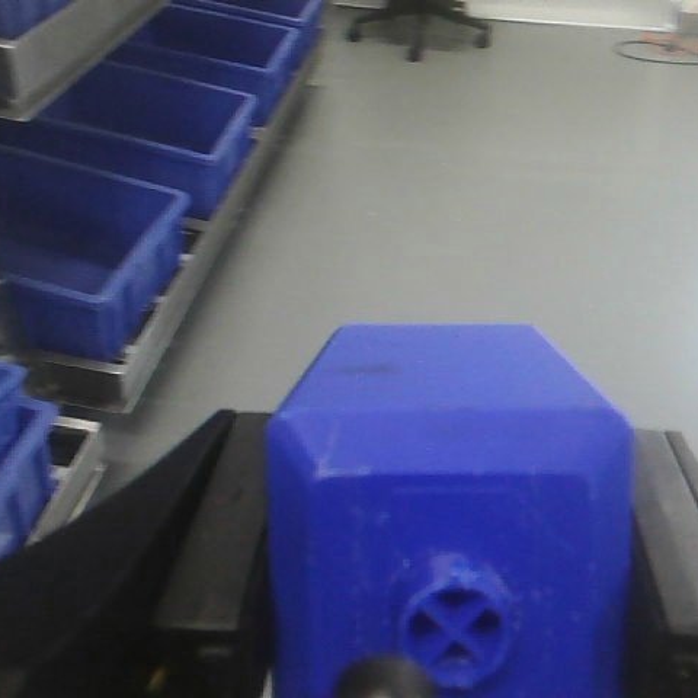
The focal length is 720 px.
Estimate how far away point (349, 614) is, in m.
0.084
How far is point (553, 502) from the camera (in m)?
0.083
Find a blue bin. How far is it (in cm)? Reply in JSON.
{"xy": [86, 240], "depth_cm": 145.6}
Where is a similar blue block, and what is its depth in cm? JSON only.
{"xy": [451, 466], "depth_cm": 8.1}
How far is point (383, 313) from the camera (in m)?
1.732
